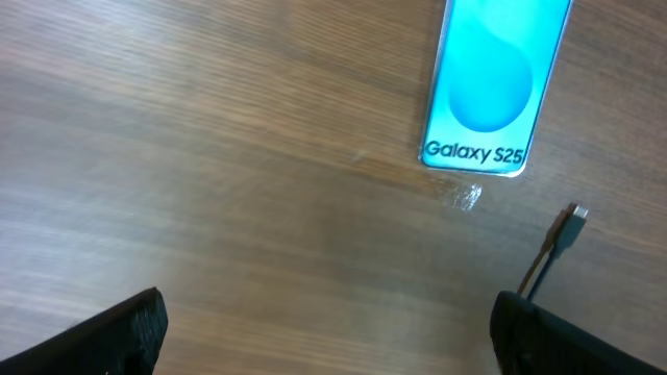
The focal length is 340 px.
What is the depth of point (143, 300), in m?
0.084
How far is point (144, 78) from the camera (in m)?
0.183
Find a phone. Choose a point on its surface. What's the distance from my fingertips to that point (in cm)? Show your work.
Where the fingertips would meet: pixel (330, 308), depth ≈ 9.5 cm
Phone: pixel (501, 34), depth ≈ 18.7 cm
Forward = object depth − fingertip depth = 18.7 − 9.5 = 9.2 cm
Right of the fingertips ≈ 9.5 cm
Down from the fingertips ≈ -12.0 cm
Total distance = √(forward² + right² + down²) = √(9.2² + 9.5² + (-12.0)²) = 17.9 cm
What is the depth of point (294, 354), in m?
0.251
